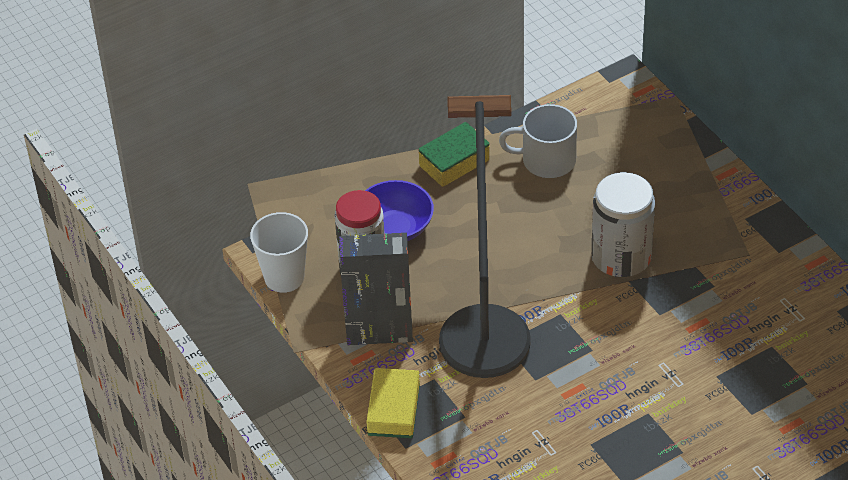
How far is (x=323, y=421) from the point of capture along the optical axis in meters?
4.341

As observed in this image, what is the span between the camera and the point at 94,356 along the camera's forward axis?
329.7 centimetres

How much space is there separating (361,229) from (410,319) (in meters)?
0.147

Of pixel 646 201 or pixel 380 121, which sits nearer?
pixel 646 201

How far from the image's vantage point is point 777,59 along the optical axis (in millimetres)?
3355

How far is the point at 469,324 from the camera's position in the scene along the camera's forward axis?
3298mm

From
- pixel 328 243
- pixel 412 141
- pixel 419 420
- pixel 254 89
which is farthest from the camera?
pixel 412 141

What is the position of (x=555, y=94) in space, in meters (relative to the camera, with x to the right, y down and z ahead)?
(0.209, -0.231, 3.633)

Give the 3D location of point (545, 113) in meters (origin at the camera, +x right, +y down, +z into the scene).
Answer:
(0.187, -0.195, 3.517)

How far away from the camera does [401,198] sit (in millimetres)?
3470

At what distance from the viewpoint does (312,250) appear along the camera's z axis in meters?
3.427

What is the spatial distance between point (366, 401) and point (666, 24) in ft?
2.699

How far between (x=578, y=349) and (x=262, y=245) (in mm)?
490

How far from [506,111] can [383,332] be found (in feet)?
1.190

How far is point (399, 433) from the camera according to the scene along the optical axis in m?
3.182

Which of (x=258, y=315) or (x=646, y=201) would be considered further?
(x=258, y=315)

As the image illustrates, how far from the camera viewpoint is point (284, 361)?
14.052 ft
